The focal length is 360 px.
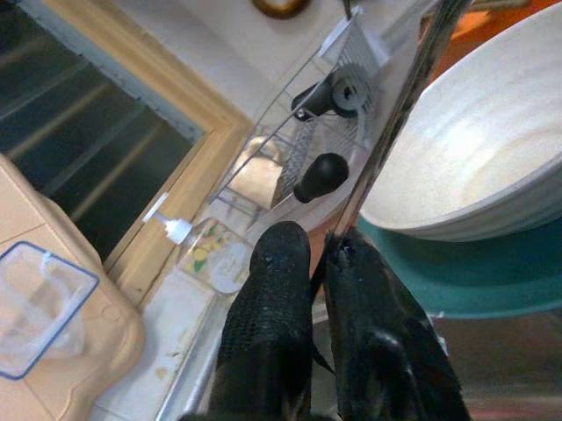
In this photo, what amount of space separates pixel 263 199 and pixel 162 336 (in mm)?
240

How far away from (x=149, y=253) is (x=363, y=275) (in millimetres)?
499

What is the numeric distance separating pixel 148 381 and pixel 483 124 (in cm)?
45.5

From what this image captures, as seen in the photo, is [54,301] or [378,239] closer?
[378,239]

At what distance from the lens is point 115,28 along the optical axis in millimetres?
670

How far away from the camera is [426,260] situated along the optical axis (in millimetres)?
213

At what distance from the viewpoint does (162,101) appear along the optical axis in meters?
0.73

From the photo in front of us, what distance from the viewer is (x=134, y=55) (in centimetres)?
69.2

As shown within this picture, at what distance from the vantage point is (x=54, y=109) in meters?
0.61

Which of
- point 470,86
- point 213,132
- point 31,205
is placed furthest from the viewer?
point 213,132

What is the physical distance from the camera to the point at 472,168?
0.805 ft

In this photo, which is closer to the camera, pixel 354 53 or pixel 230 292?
pixel 230 292

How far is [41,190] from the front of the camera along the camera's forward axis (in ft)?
1.75

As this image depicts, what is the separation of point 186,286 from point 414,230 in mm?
423

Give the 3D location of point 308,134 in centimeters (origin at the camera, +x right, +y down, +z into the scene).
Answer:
(4.6, -14.5, 67.1)

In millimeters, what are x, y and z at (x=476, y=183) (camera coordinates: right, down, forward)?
(128, -18, 235)

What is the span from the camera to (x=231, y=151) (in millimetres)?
705

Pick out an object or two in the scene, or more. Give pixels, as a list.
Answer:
- thin metal utensil (399, 115)
